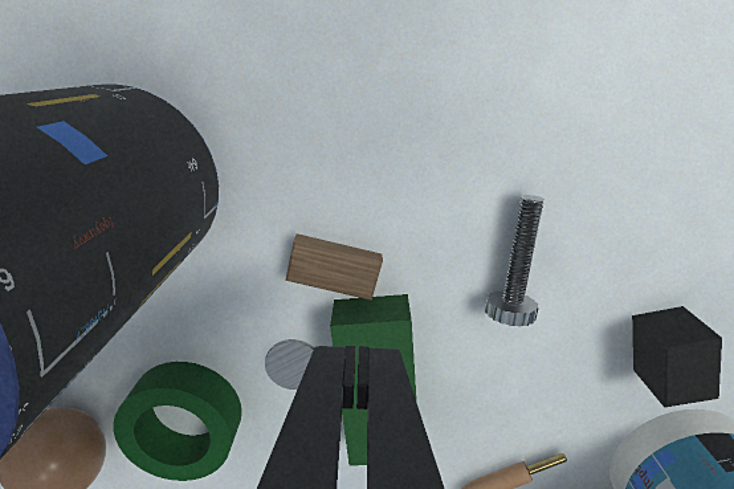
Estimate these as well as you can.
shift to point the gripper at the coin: 3.1cm left / 5.6cm down
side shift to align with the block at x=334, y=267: 1.0cm left
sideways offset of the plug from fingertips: 6.7cm right
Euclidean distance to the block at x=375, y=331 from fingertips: 6.9cm
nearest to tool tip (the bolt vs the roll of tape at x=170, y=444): the bolt
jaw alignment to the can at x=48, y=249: 5.4cm left / 3.2cm up
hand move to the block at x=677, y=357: 11.4cm right / 3.5cm down / 5.8cm forward
